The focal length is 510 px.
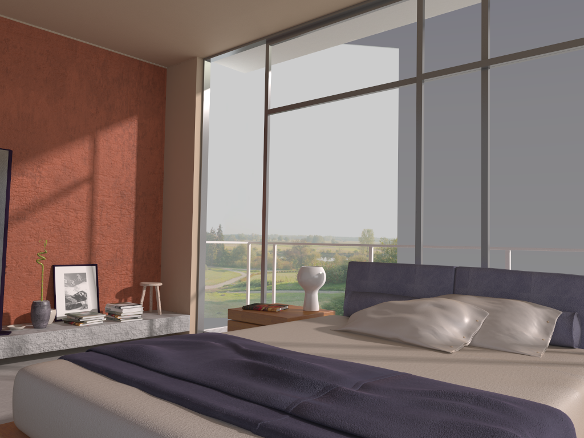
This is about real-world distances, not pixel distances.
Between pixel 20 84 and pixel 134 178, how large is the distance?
1463 millimetres

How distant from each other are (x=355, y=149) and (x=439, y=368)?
2184 centimetres

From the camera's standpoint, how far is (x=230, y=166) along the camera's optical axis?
2260 cm

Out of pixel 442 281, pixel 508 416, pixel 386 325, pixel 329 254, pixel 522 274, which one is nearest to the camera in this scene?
pixel 508 416

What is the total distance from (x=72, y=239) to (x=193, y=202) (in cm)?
130

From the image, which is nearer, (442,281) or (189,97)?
(442,281)

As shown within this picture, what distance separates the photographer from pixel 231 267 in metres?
22.4

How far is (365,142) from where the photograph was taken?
23.6 m

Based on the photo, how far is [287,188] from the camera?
904 inches

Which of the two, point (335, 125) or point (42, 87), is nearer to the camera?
point (42, 87)

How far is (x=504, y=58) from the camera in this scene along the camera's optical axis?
3.53 meters

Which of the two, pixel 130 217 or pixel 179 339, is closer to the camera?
pixel 179 339

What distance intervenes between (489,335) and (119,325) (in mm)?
3584

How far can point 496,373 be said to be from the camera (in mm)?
2092

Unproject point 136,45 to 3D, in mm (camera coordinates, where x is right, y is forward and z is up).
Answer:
(-1658, 5396, 1853)

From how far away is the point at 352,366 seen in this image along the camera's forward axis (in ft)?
6.83

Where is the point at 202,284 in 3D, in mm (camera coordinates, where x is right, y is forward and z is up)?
(-1001, 5671, -732)

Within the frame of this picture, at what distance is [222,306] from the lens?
2230 cm

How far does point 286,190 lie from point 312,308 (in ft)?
63.0

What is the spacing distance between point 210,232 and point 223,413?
21.1 metres

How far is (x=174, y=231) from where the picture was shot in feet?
19.1

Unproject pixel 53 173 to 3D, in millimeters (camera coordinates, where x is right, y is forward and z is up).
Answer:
(-2380, 5055, 453)

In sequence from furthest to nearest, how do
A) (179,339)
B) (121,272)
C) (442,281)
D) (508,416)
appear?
(121,272) > (442,281) > (179,339) > (508,416)
